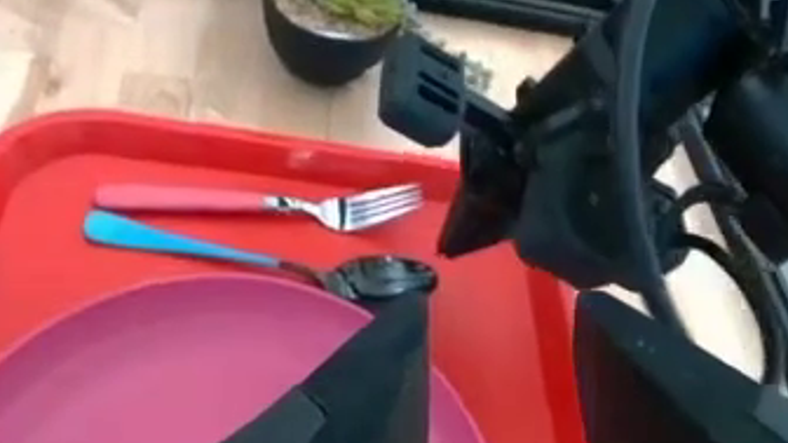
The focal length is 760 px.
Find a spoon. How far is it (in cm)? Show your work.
Location: (378, 277)
Endpoints: (85, 234), (435, 288)
Size in pixels = sqrt((435 - 85)^2 + (288 - 234)^2) = 354 px
Real size ≈ 19.6 cm
Distance from the camera = focal length * real size / size in pixels = 760 * 19.6 / 354 = 42.1 cm
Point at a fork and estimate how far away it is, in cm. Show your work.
Location: (357, 212)
Endpoints: (97, 207), (416, 207)
Size in pixels = 416 - 97 = 319 px
Real size ≈ 19.0 cm
Distance from the camera = focal length * real size / size in pixels = 760 * 19.0 / 319 = 45.3 cm
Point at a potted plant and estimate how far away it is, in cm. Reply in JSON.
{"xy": [336, 3], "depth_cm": 51.1}
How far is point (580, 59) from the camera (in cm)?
32.3
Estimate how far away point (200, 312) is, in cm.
38.2
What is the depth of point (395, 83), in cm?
32.3
